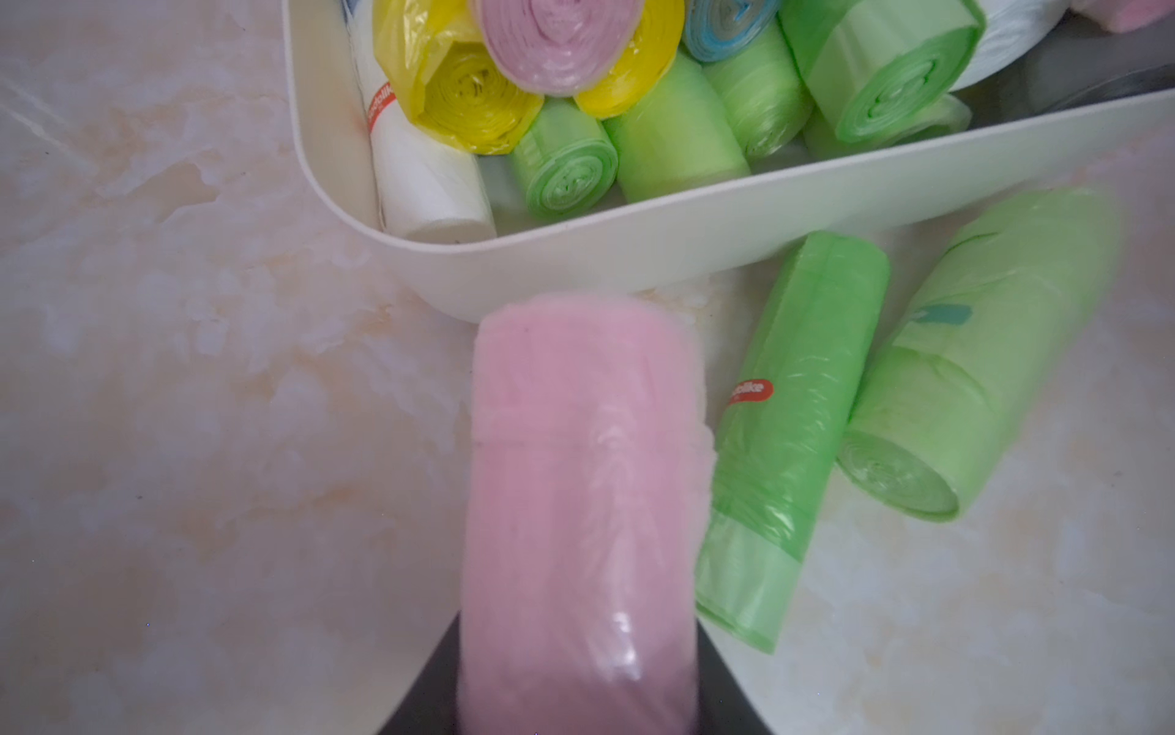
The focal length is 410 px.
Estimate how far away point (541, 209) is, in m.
0.19
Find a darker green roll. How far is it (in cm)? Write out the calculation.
Location: (795, 408)
Edges: (720, 626), (841, 235)
Size in pixels = sqrt((841 - 720)**2 + (626 - 235)**2) = 409 px
Real size ~ 14.3 cm
Depth = focal length * real size / size in pixels = 410 * 14.3 / 409 = 14.3 cm
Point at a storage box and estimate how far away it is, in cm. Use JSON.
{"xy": [699, 216], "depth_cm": 13.5}
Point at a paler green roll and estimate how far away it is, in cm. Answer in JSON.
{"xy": [965, 355], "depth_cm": 14.5}
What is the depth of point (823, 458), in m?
0.14
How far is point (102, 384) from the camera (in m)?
0.18
